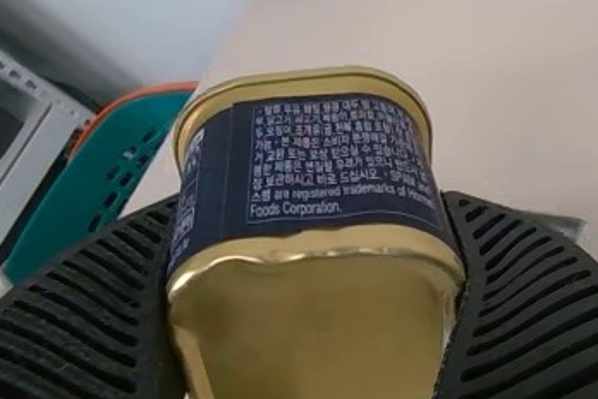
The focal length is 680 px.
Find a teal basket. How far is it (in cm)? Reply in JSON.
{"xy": [86, 196], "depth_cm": 78.3}
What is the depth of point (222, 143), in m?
0.107
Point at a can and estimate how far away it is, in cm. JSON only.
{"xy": [315, 269], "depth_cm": 9.3}
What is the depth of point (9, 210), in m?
1.131
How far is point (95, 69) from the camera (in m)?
1.259
